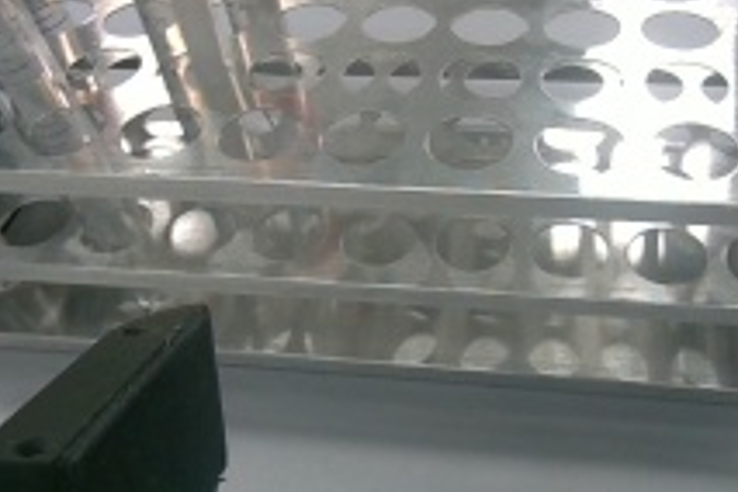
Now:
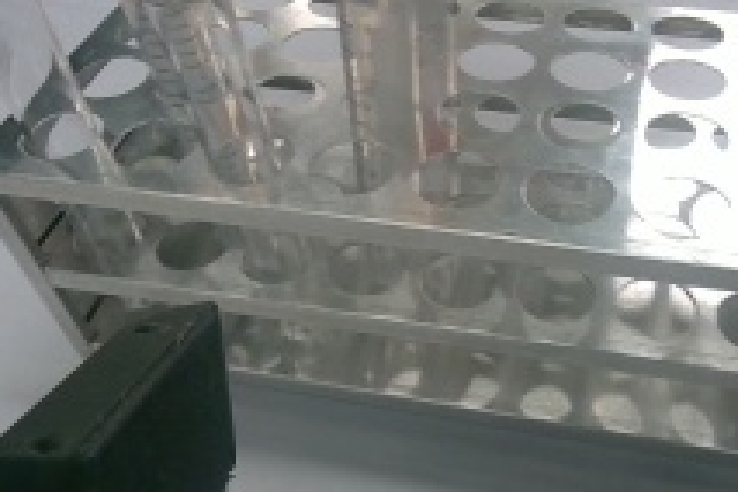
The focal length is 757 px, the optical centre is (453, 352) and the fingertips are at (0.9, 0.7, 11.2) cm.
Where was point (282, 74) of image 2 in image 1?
[107, 47]
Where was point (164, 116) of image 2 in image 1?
out of view
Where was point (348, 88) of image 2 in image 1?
[160, 55]
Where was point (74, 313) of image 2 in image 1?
out of view
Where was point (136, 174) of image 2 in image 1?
out of view
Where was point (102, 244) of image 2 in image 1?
out of view
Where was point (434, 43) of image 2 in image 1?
[264, 7]
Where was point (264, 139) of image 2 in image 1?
[101, 111]
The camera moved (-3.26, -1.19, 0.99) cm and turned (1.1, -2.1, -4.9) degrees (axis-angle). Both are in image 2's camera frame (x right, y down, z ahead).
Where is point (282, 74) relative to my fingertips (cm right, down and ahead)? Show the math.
Match in image 1: (107, 47)
Lens distortion: small
Corrected for the turn = (107, 47) rotated by (-1.1, 2.1, 4.9) degrees = (168, 42)
Shift in x = 168 - 282 = -114 px
Pixels from centre = 168 - 453 = -285 px
Depth = (focal length * move right - pixels from centre * move ahead) / shift = (757 * (-3.26) - (-285) * 0.99) / (-114) = (-2467.82 - (-282.15)) / (-114) = -2185.67 / (-114) = 19.2 cm
Right of the camera = (x - centre x) * depth / focal length = (282 - 453) * 19.2 / 757 = -4.3 cm
Down from the camera = (y - centre y) * depth / focal length = (74 - 352) * 19.2 / 757 = -7.1 cm
From the fingertips = (right, down, depth) - fingertips = (-4.3, -7.1, 19.2) - (0.9, 0.7, 11.2) = (-5.2, -7.8, 8.0) cm
Would the fingertips close on that exact spot? no
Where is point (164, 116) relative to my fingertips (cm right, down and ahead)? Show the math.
Match in image 1: out of view, so can't triangulate
Estimated depth ~ 17.6 cm
Right of the camera = (x - centre x) * depth / focal length = (164 - 453) * 17.6 / 757 = -6.7 cm
Down from the camera = (y - centre y) * depth / focal length = (116 - 352) * 17.6 / 757 = -5.5 cm
From the fingertips = (right, down, depth) - fingertips = (-6.7, -5.5, 17.6) - (0.9, 0.7, 11.2) = (-7.6, -6.2, 6.4) cm
Would the fingertips close on that exact spot? no
